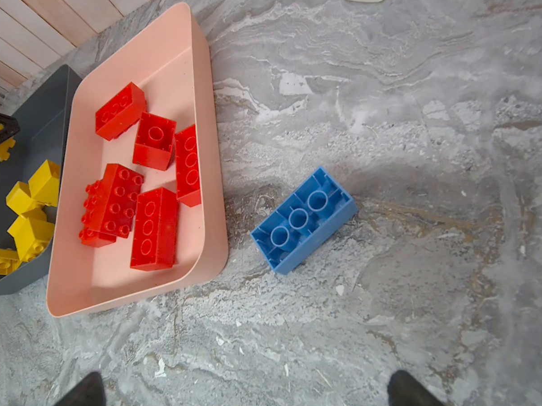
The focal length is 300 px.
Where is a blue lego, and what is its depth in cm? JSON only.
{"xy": [318, 207], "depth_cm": 19.7}
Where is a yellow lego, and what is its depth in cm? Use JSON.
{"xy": [43, 181], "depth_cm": 36.4}
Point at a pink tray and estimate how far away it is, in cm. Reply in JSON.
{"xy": [163, 60], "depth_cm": 35.4}
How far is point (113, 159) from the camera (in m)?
0.357
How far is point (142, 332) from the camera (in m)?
0.262
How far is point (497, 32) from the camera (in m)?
0.184
